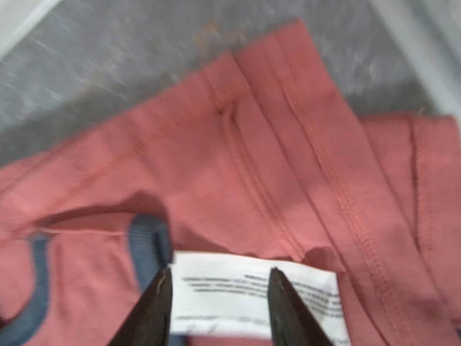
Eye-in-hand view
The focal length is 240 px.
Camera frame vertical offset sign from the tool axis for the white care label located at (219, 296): Down.
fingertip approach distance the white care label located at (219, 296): 0.8 inches.
